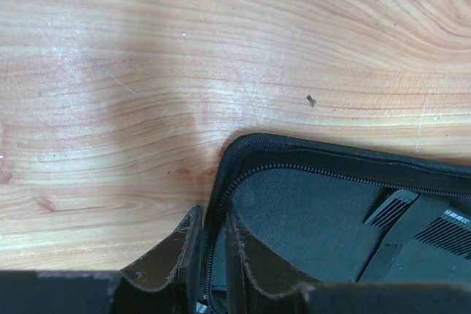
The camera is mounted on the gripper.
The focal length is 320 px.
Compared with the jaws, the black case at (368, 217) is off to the right.
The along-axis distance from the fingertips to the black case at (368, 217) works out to 0.5 cm.
